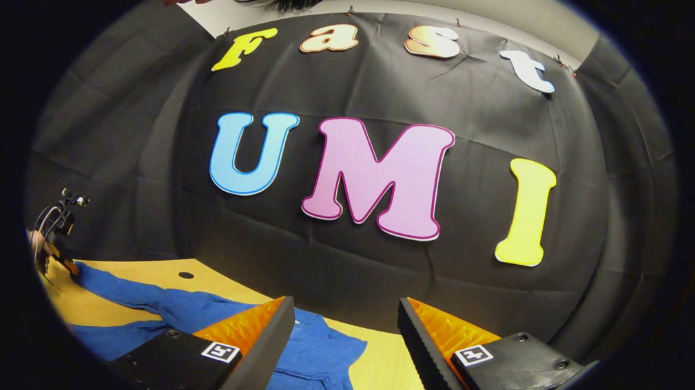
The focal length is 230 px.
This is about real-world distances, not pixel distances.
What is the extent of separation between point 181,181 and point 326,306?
0.712 meters

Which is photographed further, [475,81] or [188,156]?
[188,156]

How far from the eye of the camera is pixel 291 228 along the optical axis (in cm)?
54.6

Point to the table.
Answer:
(388,378)

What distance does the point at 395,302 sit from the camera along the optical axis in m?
0.466

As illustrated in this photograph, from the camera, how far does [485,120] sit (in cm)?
45.4

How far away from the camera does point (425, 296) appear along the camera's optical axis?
44.7cm

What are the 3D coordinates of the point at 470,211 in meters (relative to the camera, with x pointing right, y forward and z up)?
(0.273, 0.432, -0.038)

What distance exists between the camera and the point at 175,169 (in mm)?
668

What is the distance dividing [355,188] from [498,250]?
0.375m

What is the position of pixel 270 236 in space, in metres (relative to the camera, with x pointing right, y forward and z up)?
(-0.209, 0.561, -0.128)

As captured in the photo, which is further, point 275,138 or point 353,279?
point 275,138

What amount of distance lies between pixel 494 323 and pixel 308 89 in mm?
922

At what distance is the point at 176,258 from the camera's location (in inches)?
26.49

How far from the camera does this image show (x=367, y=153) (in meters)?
0.505

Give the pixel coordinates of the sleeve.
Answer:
[126,292]

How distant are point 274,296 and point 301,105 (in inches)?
25.03

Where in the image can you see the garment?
[312,371]

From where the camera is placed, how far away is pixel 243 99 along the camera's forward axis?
0.631 metres

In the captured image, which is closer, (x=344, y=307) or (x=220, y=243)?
(x=344, y=307)
